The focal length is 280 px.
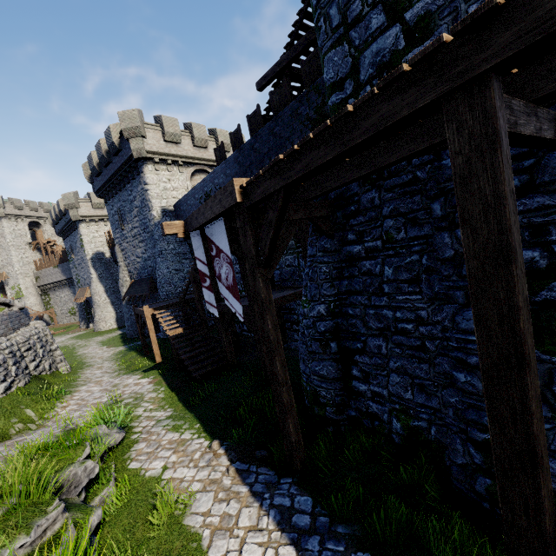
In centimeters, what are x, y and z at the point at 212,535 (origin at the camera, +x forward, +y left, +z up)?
(470, 111, -436)

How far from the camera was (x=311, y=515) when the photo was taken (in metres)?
4.75

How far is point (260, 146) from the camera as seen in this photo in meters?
12.3

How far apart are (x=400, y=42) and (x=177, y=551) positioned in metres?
9.64

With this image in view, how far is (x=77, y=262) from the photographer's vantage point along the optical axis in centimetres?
3784

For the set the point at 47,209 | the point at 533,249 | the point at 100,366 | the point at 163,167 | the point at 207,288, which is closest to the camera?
the point at 533,249

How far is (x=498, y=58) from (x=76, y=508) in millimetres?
7553

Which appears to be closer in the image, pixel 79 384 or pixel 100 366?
pixel 79 384

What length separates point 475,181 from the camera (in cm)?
221

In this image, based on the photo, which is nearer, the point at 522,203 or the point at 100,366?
the point at 522,203

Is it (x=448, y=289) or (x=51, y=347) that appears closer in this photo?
(x=448, y=289)

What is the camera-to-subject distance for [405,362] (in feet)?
17.4

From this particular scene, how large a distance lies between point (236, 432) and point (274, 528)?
106 inches

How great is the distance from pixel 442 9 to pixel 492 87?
3.97m

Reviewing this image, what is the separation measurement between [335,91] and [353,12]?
1.37 meters

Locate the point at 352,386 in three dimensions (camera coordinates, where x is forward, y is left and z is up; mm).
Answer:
(6355, -1698, -2473)

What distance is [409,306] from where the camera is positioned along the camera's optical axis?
5238 mm

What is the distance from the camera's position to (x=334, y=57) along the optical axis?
6320mm

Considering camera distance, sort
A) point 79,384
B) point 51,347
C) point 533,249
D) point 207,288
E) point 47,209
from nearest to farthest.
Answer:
point 533,249, point 207,288, point 79,384, point 51,347, point 47,209

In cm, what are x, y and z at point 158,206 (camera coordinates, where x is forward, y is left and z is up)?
(2117, 910, 546)

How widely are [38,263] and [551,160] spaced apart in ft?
222

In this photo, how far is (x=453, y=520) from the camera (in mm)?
3961

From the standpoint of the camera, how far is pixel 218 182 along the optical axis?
621 inches
